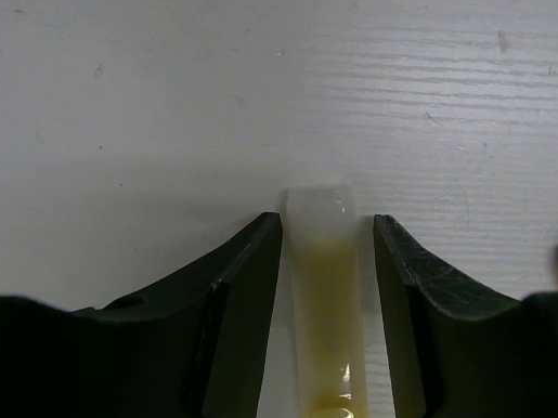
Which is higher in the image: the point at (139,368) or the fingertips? In the image, the fingertips appear higher than the point at (139,368).
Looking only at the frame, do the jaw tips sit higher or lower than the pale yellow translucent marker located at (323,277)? In the frame, the jaw tips appear higher than the pale yellow translucent marker located at (323,277).
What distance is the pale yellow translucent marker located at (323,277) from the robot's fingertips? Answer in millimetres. It's 19 mm.
